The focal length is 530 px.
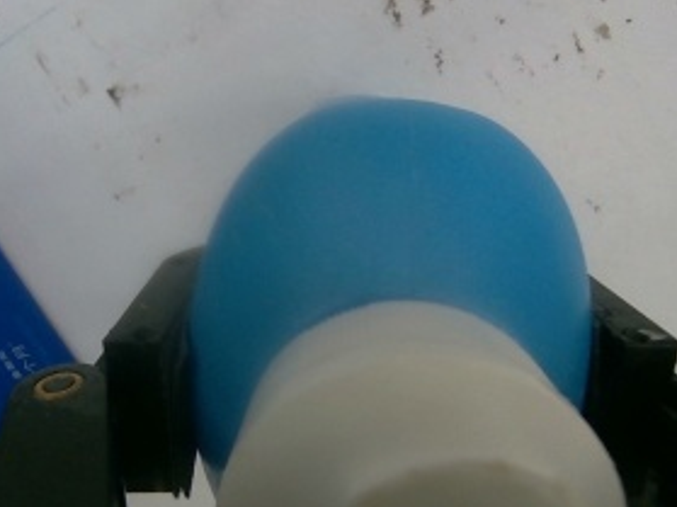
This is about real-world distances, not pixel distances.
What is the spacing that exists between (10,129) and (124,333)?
190mm

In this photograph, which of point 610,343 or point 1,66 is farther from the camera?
point 1,66

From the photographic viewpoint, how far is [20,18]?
20.4 centimetres

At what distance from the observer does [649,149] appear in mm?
219

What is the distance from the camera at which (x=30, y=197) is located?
0.733 ft

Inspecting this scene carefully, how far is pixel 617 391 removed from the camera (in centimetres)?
8.0

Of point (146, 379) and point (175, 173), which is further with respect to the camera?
point (175, 173)

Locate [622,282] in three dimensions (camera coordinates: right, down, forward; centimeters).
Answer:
(12.2, 1.3, 23.4)

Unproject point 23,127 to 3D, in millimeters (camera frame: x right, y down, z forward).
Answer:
(-135, -54, 216)

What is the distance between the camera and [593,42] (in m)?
0.209

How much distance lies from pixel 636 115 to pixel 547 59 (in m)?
0.043

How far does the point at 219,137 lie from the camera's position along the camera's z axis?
0.217 metres

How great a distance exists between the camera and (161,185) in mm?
223

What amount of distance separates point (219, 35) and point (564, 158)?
0.487 feet

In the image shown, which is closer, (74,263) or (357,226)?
(357,226)

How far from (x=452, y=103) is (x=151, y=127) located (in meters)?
0.124

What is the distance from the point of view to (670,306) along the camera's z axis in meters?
0.237
